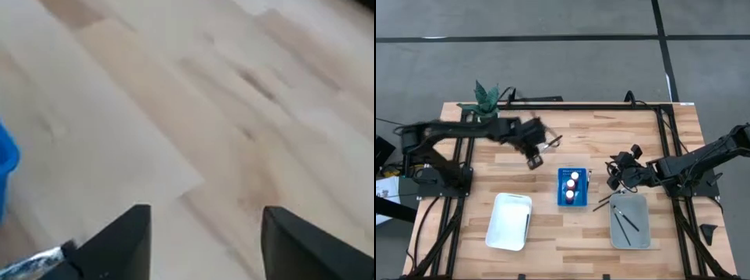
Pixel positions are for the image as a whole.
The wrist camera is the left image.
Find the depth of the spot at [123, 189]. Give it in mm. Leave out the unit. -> 246
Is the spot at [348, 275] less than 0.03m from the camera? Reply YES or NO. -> NO
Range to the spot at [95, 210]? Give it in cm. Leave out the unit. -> 23.6
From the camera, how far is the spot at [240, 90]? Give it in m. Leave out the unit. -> 0.307
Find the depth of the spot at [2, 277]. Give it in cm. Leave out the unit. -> 20.5
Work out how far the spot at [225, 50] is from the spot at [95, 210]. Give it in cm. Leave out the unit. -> 15.9
